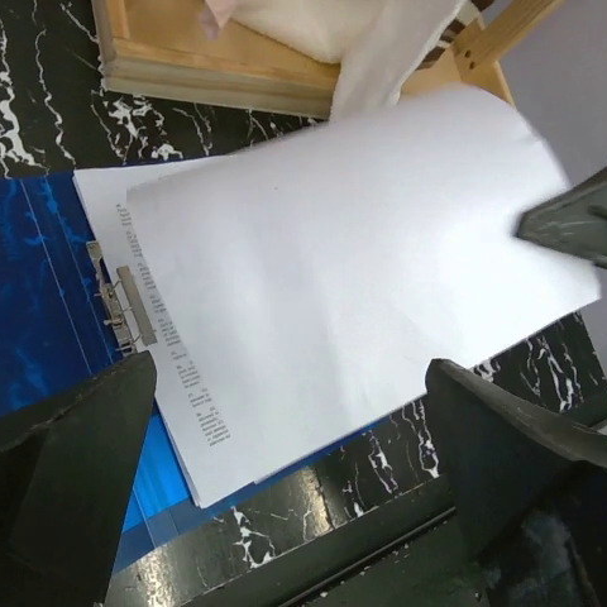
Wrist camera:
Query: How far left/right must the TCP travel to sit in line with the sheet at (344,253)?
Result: 22 millimetres right
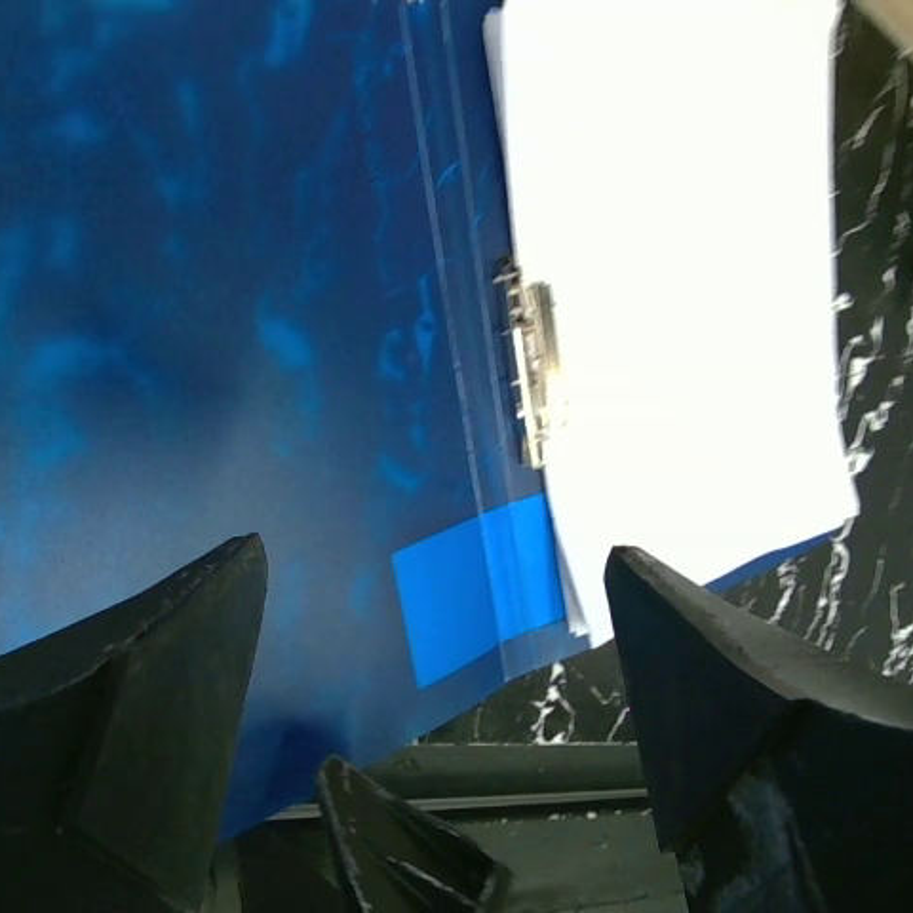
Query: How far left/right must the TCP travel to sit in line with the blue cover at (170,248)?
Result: 103 millimetres left
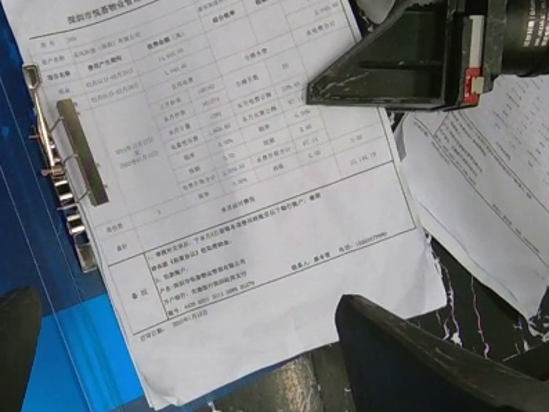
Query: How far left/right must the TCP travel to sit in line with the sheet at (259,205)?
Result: 45 millimetres right
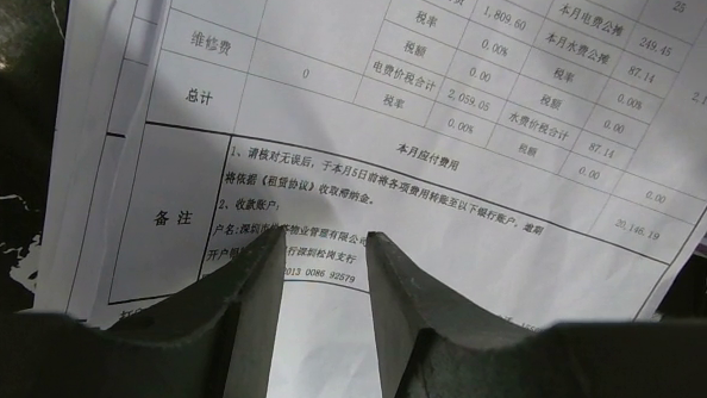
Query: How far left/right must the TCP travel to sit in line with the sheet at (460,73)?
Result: 45 millimetres right
